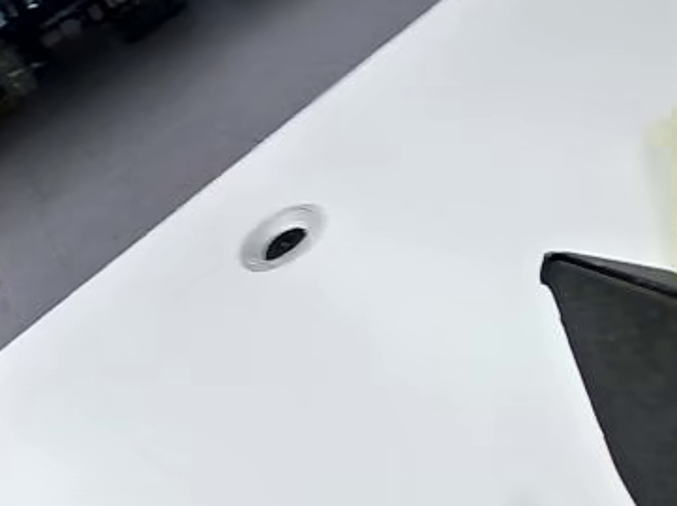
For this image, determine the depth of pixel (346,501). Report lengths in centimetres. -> 21.6 centimetres
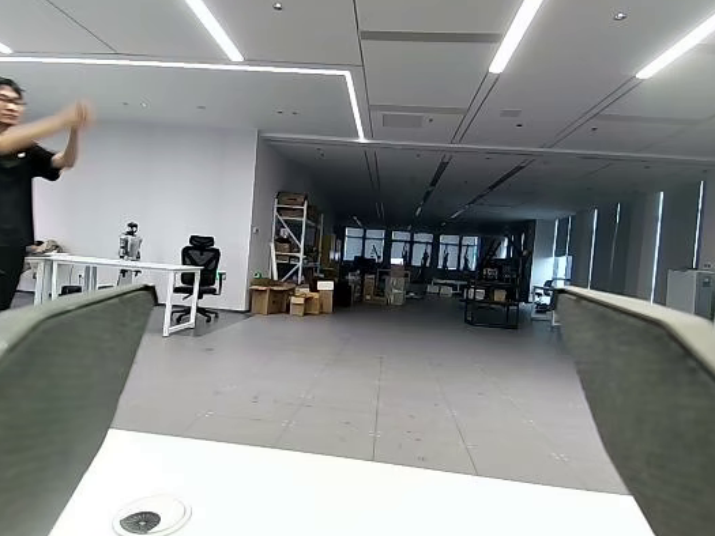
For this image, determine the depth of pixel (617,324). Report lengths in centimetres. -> 7.2 centimetres
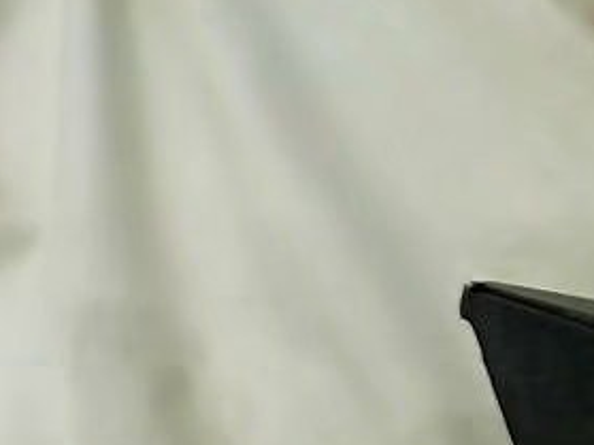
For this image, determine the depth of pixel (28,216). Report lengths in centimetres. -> 18.3 centimetres
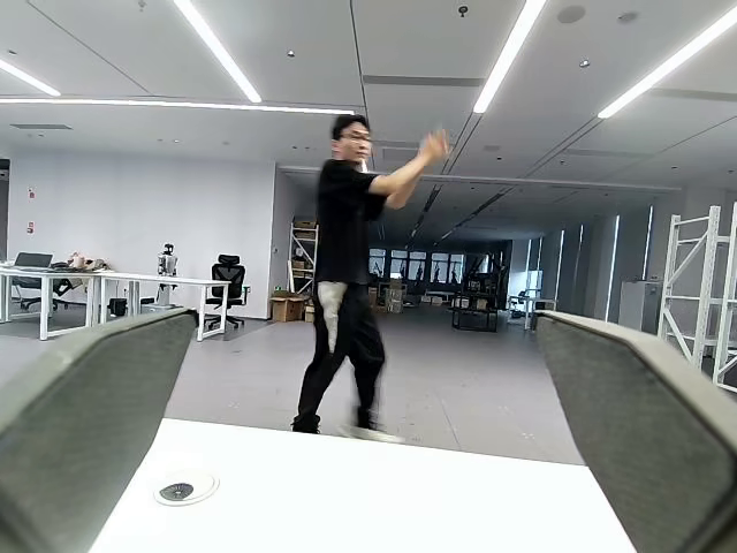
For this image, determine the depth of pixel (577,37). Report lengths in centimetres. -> 214.5 centimetres
